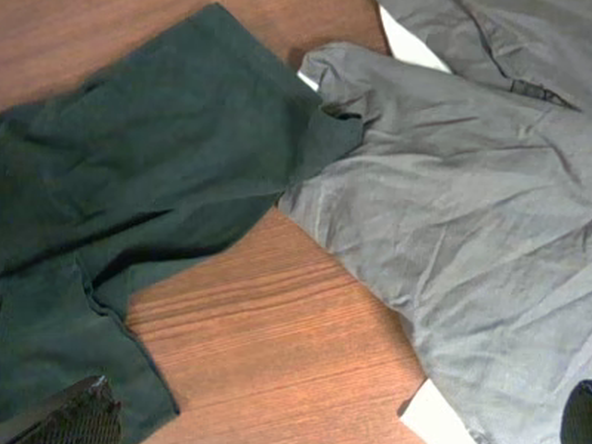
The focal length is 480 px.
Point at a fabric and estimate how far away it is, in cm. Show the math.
Pixel: (105, 184)
Edge pixels: (25, 105), (173, 415)
Span in the image = √((173 - 25)² + (415 - 105)²) = 344 px
Physical span ≈ 33.0 cm
Depth = focal length × physical span / span in the image = 480 × 33.0 / 344 = 46.0 cm
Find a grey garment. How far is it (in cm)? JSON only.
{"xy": [573, 259], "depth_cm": 37.6}
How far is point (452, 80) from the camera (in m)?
0.396
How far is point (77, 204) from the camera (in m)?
0.441
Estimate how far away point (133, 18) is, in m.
0.476
